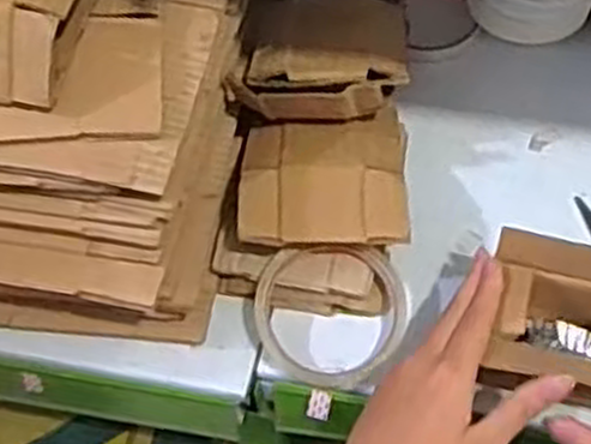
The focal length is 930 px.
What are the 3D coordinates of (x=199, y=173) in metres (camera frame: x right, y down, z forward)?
(-0.057, -0.028, 0.555)

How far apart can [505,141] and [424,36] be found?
106 millimetres

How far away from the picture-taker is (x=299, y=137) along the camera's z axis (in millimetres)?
587

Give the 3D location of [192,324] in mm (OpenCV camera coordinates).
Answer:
(-64, 64, 577)

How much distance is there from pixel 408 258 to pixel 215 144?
14.3 cm

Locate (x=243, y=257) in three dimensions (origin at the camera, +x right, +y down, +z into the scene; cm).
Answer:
(-3.2, 2.3, 57.8)

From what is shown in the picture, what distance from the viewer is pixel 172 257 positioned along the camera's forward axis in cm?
52.0

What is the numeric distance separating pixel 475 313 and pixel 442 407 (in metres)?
0.061

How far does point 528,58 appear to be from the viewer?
2.266 feet

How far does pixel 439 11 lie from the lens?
27.52 inches

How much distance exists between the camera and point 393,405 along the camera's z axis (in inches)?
18.81

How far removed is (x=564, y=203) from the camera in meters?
0.613

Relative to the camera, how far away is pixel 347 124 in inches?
23.54

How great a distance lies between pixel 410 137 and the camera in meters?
0.649

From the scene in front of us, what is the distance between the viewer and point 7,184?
487 mm
